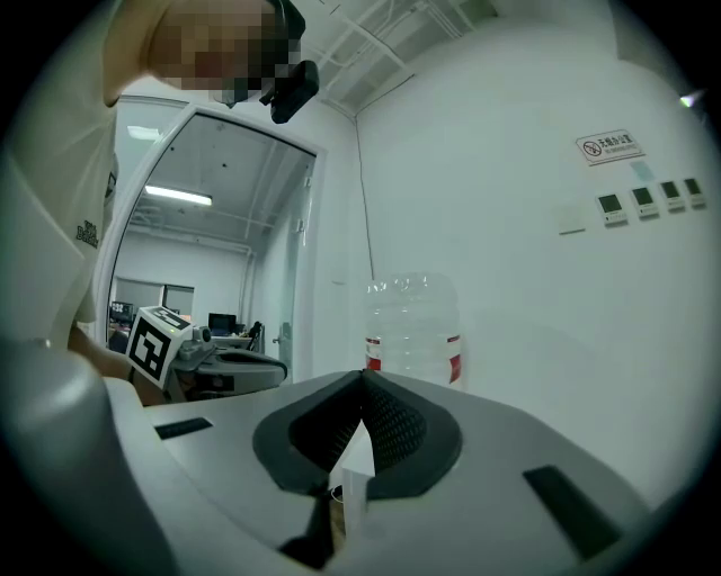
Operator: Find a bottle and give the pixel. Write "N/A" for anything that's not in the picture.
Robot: (x=414, y=327)
